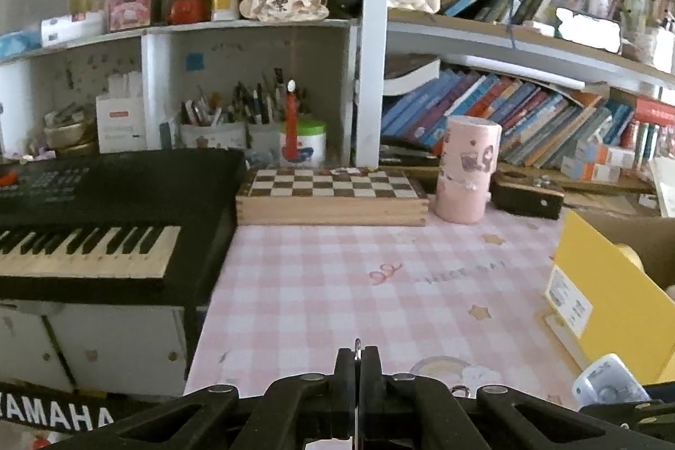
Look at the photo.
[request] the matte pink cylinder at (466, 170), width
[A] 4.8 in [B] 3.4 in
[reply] B
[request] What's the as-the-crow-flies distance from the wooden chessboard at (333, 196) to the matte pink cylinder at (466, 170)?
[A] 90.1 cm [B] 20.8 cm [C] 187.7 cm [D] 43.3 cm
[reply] B
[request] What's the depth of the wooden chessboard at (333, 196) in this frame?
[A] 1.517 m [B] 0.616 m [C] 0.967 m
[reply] B
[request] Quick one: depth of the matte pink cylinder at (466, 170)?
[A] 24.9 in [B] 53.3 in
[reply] A
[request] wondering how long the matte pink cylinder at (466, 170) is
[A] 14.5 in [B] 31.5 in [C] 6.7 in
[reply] C
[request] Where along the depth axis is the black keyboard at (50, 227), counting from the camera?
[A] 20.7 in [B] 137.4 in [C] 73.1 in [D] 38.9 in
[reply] A
